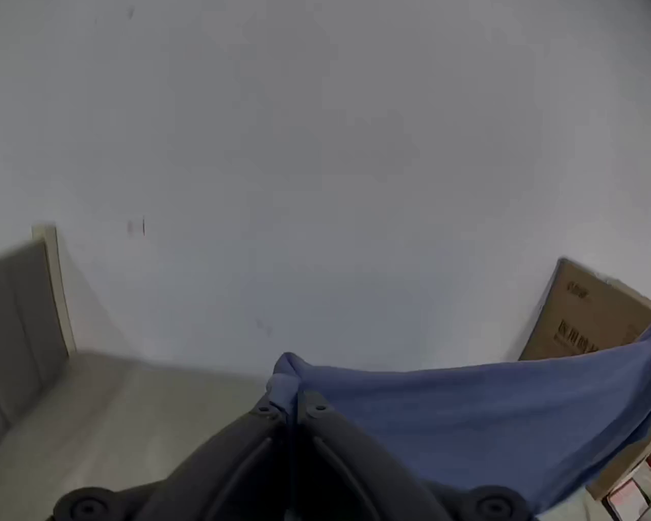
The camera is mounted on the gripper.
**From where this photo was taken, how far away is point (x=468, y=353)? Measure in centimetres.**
The camera is separated from point (x=468, y=353) by 83.2 centimetres.

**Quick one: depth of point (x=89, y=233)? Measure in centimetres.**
The distance from the camera to point (x=89, y=233) is 55.9 centimetres.

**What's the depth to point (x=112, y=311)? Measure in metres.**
Point (x=112, y=311) is at a depth of 0.629 metres.

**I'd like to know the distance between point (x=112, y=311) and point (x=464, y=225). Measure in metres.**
From point (x=112, y=311) to point (x=464, y=225) it is 0.952 metres.

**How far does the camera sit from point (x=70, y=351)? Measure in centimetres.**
From the viewpoint of this photo, point (x=70, y=351) is 59.5 centimetres away.

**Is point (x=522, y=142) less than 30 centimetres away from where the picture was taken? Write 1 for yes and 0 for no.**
0

